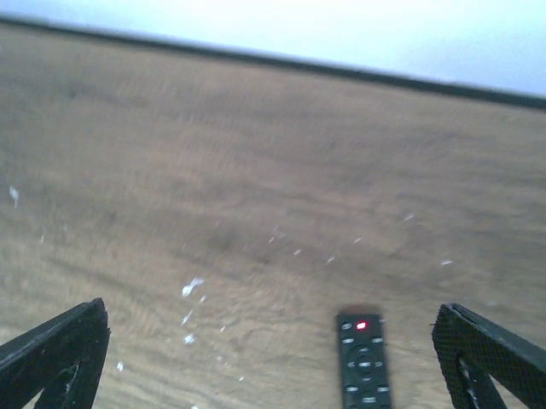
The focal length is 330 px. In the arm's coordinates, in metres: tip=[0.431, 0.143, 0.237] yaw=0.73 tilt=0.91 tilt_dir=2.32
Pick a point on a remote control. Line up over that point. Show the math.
Remote control: at (363, 360)
Where the gripper would land: (283, 358)
Offset right in the picture ≈ 0.065 m
Offset up in the picture ≈ -0.001 m
Picture right, in the arm's axes = (cos(yaw), sin(yaw)) = (cos(0.73), sin(0.73)) = (0.745, 0.667)
Picture up, in the arm's axes = (-sin(yaw), cos(yaw)) = (-0.667, 0.745)
Move = offset right · picture right + offset up · picture up = 0.065 · (0.745, 0.667) + (-0.001) · (-0.667, 0.745) = (0.049, 0.043) m
New position = tip + move = (0.431, 0.143) + (0.049, 0.043) = (0.480, 0.186) m
Distance to move = √(0.049² + 0.043²) = 0.065 m
Already lined up (within 0.02 m)? 0.065 ≥ 0.02, so no
